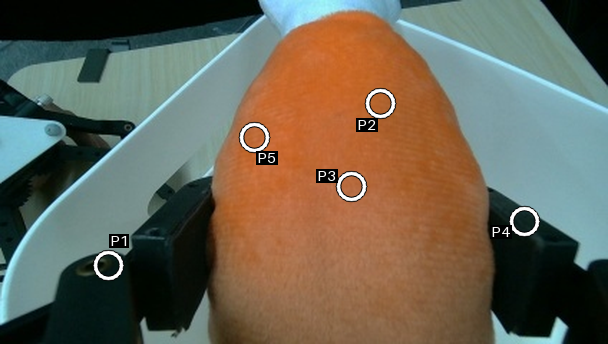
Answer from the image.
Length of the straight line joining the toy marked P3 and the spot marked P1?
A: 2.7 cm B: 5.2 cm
B
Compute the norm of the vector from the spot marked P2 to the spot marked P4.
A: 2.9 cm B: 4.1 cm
B
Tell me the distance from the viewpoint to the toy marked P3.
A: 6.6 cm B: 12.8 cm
A
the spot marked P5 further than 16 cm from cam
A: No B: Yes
A
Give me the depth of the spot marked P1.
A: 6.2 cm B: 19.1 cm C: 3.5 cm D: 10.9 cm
A
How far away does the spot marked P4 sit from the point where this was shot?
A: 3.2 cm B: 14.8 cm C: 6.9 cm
C
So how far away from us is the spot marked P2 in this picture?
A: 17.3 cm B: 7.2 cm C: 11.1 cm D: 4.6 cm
B
